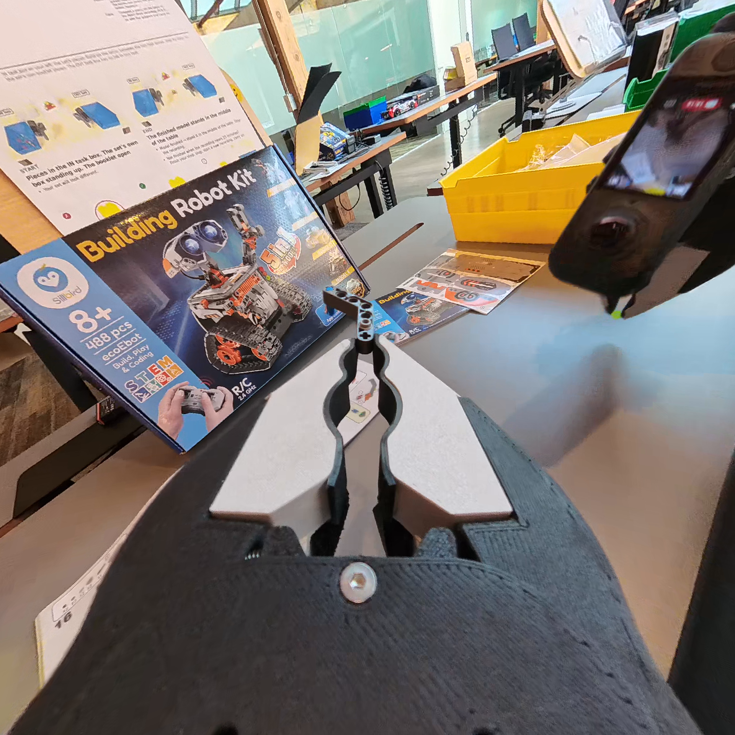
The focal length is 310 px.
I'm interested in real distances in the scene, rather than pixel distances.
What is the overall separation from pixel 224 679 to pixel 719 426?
1.026 feet

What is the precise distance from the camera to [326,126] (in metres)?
2.180

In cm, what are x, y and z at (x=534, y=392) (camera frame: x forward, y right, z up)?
(27.7, 15.0, -2.3)

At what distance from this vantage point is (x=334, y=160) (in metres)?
2.067

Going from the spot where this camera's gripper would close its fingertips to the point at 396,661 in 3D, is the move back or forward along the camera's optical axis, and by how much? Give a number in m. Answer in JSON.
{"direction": "back", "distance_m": 0.111}

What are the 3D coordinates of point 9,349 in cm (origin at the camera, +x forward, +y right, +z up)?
(351.0, -407.1, 20.7)

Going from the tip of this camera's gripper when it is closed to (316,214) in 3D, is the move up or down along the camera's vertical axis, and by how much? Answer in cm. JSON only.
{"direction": "up", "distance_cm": 19.2}

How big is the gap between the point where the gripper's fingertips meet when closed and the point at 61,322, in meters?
0.303

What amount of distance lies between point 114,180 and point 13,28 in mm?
151

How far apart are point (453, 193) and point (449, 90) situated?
9.612ft

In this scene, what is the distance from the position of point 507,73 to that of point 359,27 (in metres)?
2.094

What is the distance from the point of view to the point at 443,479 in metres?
0.071

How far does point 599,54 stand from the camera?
0.917 metres

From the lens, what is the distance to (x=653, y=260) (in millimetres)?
138

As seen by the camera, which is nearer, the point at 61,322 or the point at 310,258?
the point at 61,322

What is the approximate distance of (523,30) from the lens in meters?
4.141

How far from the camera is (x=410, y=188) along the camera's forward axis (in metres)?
3.588

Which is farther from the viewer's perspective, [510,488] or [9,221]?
[9,221]

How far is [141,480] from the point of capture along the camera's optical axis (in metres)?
0.347

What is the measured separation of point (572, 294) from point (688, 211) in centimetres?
24.7

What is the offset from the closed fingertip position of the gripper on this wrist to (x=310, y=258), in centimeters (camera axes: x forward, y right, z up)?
(25.5, -7.5, 13.0)

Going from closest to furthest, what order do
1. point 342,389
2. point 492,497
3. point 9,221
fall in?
1. point 492,497
2. point 342,389
3. point 9,221

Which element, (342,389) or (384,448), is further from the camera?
(342,389)

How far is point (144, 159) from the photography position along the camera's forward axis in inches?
14.74

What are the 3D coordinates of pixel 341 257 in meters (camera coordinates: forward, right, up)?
(0.434, -0.036, 0.155)

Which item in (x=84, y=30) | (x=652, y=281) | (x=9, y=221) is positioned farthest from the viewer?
(x=84, y=30)

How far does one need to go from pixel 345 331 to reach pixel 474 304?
0.582ft
